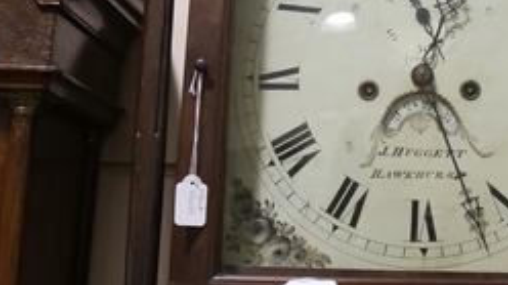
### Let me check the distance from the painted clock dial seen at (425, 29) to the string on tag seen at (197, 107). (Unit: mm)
207 mm

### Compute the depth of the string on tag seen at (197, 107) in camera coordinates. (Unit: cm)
154 cm

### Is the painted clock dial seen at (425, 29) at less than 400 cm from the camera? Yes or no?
yes

